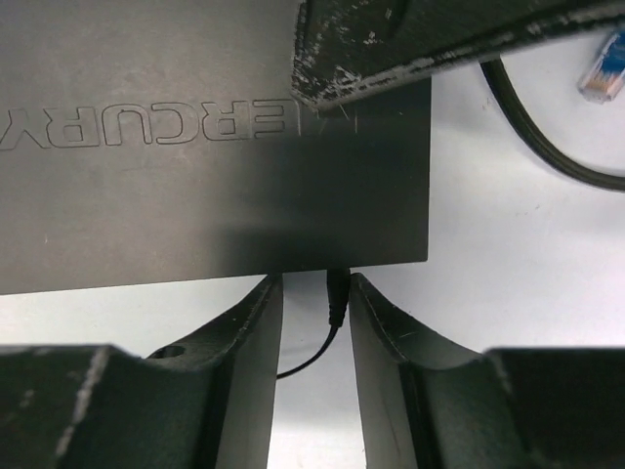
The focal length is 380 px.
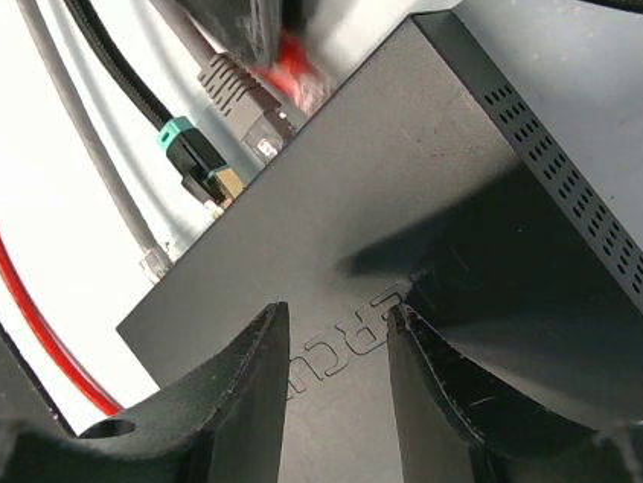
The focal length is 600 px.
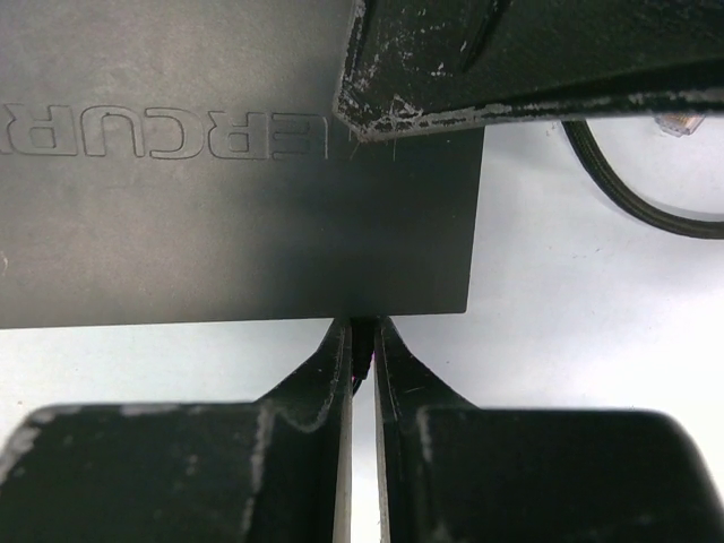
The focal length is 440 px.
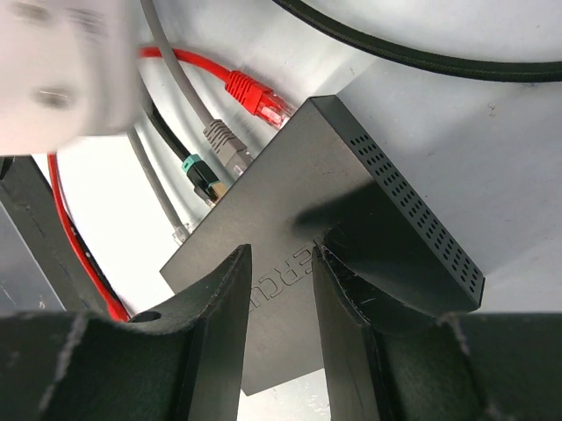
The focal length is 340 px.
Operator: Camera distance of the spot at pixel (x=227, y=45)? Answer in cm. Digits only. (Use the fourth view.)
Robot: 17.5
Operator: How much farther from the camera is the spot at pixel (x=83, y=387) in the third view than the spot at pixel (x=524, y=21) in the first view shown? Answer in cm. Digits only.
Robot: 8.7
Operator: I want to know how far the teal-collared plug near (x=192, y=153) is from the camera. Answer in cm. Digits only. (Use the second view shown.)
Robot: 18.4
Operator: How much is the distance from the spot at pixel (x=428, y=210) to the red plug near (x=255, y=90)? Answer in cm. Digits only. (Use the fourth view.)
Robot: 9.6
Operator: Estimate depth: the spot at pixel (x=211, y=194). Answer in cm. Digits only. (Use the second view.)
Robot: 18.2
